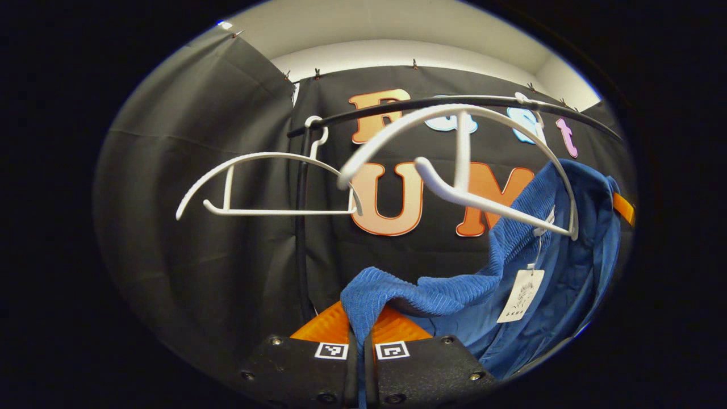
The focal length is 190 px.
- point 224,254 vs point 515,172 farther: point 515,172
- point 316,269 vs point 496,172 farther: point 316,269
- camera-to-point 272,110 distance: 60.0 cm
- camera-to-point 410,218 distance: 61.9 cm
